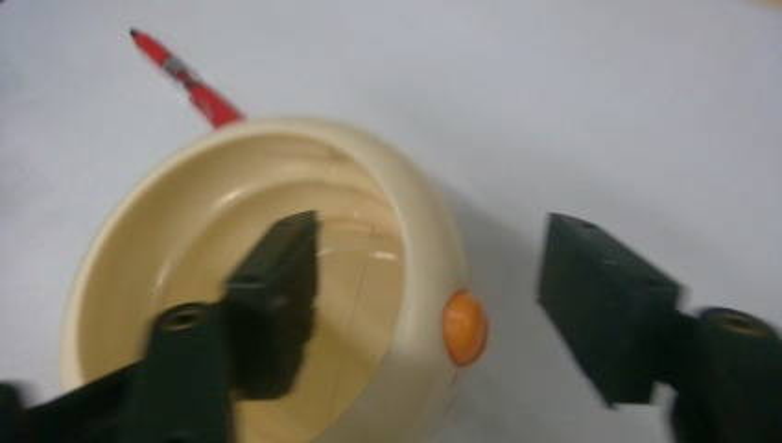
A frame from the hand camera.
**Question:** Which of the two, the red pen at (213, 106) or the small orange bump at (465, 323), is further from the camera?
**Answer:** The red pen is further away.

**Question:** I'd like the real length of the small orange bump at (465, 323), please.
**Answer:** around 1.5 centimeters

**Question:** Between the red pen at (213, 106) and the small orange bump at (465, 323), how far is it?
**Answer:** Straight line: 21.4 centimeters.

